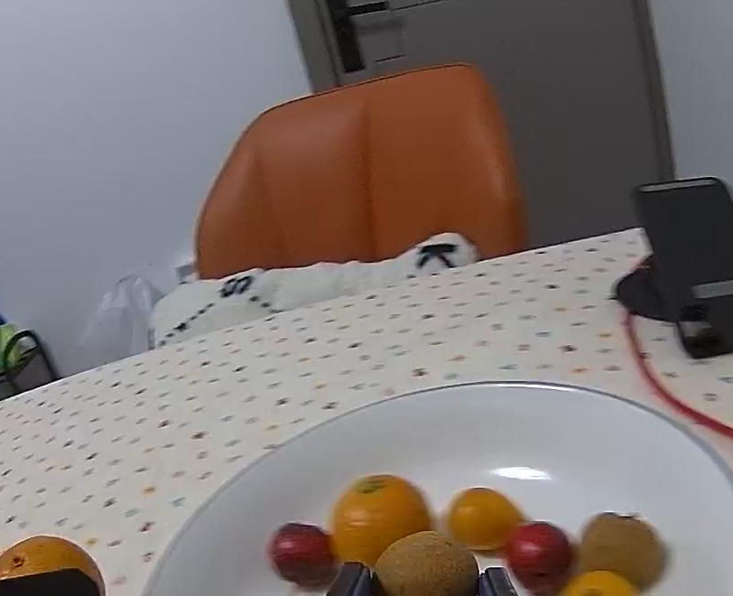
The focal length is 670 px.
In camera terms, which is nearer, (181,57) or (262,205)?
(262,205)

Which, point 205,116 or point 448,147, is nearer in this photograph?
point 448,147

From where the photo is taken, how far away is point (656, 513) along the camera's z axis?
0.211 m

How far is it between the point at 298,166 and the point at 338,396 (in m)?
0.574

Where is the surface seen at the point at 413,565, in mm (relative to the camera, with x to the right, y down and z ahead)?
(9, 52, 125)

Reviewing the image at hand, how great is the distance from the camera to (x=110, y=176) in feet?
5.841

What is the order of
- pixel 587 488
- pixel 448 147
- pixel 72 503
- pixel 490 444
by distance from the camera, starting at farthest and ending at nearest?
pixel 448 147
pixel 72 503
pixel 490 444
pixel 587 488

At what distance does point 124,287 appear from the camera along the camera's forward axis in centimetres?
165.5

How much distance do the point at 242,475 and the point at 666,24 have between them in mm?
1648

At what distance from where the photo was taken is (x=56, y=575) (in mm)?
171

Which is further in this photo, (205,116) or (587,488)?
(205,116)

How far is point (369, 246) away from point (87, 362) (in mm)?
1397

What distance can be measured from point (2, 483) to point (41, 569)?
1.016ft

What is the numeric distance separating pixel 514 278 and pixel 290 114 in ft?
1.794

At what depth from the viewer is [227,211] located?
92.7cm

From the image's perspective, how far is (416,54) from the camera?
1.652 metres

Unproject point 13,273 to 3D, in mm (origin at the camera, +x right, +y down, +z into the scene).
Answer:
(-1080, -116, 1873)

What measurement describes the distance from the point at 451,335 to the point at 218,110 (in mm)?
1462

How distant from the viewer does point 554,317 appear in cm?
42.2

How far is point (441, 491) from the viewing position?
272 mm

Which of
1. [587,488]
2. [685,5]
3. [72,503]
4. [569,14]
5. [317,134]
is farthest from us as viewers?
[569,14]

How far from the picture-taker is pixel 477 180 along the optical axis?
0.734 metres

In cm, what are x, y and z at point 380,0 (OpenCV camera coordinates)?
(2.1, -76.3, 160.3)
